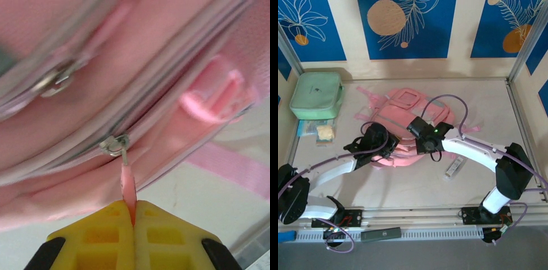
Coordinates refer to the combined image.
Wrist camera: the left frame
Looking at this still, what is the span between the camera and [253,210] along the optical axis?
197mm

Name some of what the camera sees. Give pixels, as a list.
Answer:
- metal slider [115,144]

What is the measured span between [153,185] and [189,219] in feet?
0.147

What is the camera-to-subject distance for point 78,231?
67mm

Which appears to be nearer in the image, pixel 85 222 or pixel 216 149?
pixel 85 222

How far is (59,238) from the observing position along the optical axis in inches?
2.48

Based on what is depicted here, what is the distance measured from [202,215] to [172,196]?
3.2cm

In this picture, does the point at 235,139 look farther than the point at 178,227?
Yes

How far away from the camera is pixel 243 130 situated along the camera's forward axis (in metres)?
0.193

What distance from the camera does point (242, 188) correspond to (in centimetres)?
19.6

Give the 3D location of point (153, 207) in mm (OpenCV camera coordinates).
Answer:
(7, 28, 85)

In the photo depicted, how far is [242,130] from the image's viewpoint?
19.3 centimetres

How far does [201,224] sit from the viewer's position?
0.198 metres

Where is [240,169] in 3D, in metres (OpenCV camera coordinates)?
(0.093, 0.030, 0.195)

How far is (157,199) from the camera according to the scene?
19.6 centimetres

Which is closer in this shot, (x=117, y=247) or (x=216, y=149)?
(x=117, y=247)

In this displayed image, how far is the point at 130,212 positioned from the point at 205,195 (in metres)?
0.133

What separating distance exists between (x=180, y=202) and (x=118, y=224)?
13.6 cm
